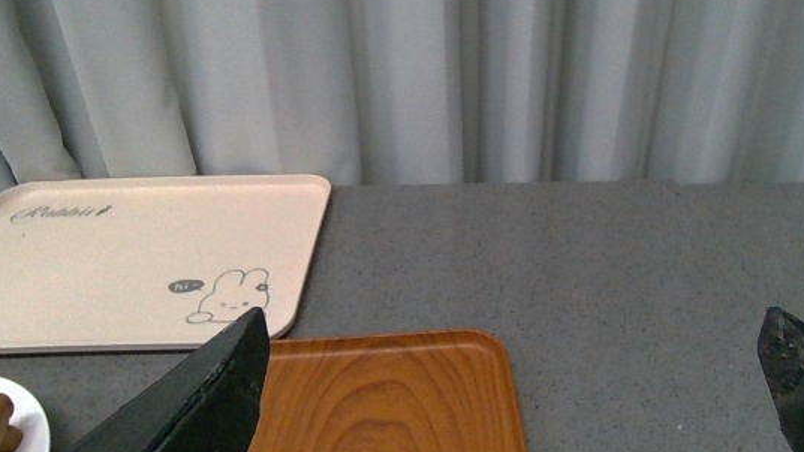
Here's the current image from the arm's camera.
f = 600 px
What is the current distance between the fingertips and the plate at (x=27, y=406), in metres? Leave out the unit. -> 0.445
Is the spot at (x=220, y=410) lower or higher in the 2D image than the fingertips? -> lower
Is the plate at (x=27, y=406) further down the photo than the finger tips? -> yes
